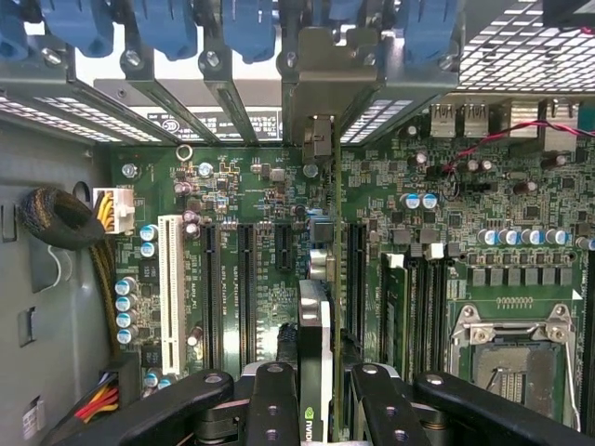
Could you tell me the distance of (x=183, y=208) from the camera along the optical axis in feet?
0.668

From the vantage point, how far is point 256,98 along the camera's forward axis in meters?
0.115

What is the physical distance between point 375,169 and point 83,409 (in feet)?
0.616

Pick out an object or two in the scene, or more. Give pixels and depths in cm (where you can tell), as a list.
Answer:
- gpu (314, 311)
- green board (233, 177): 20.4 cm

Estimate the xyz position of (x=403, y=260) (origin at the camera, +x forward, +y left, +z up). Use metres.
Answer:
(0.194, -0.057, -0.018)

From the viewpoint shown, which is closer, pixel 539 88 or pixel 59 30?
pixel 59 30

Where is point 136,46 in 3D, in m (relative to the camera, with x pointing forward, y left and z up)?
(0.091, 0.040, 0.045)

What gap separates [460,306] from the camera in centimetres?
21.3

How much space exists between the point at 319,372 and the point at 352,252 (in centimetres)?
8.9

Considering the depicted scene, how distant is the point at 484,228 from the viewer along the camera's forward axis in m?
0.211

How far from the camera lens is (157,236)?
0.661 ft

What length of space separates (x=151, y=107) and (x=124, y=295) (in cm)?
11.9

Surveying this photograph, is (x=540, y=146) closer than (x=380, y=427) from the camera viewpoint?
No

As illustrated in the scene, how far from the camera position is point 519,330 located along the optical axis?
0.214 metres

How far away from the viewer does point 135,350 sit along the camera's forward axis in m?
0.206

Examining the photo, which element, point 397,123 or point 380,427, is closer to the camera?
point 380,427

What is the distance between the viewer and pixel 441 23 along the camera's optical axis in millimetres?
82

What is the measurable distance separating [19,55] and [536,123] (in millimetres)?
184
